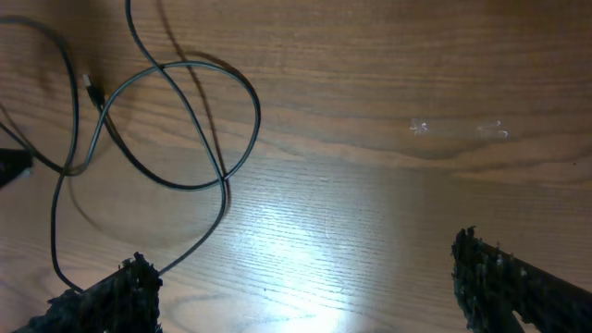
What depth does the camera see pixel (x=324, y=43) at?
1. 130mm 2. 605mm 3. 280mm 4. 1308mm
3
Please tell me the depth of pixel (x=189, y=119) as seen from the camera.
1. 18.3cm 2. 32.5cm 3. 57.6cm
2
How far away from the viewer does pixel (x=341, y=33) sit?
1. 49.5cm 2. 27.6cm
2
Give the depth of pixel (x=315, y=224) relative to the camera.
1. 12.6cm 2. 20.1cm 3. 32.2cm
3
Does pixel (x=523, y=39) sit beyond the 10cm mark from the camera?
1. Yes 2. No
1
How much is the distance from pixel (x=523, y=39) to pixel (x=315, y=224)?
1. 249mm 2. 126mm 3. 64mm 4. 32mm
1
